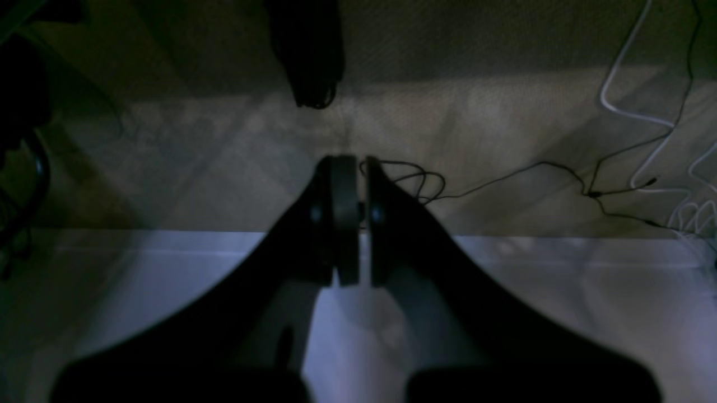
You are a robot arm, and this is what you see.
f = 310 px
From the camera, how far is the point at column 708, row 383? 78.5 cm
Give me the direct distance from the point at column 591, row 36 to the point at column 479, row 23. 20.6 cm
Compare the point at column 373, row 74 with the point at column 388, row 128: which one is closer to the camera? The point at column 373, row 74
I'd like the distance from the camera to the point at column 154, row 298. 100.4 cm
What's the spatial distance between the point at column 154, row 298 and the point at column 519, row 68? 121.3 cm
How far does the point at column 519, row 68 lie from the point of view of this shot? 59.9 cm
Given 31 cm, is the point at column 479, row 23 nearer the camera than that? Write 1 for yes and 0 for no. 0
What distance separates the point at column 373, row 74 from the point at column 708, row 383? 117.3 cm
